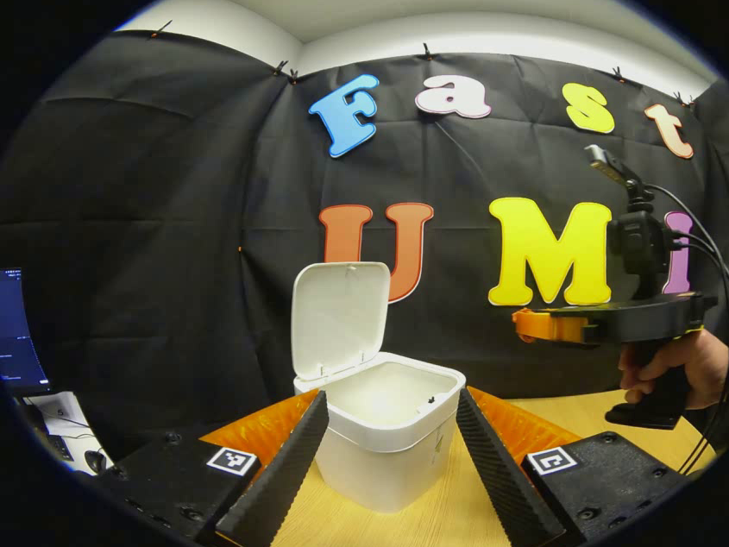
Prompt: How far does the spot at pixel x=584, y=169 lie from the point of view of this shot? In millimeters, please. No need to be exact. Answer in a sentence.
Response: The picture puts the spot at pixel x=584, y=169 at a depth of 526mm.

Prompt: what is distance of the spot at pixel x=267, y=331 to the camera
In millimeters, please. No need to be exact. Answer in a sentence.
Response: The z-distance from the camera to the spot at pixel x=267, y=331 is 837mm.

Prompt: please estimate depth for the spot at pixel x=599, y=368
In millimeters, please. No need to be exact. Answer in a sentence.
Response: The estimated depth of the spot at pixel x=599, y=368 from the camera is 521mm.

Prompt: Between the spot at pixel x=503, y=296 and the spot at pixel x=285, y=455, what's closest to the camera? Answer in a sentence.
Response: Between the spot at pixel x=503, y=296 and the spot at pixel x=285, y=455, the lens is nearest to the spot at pixel x=285, y=455.

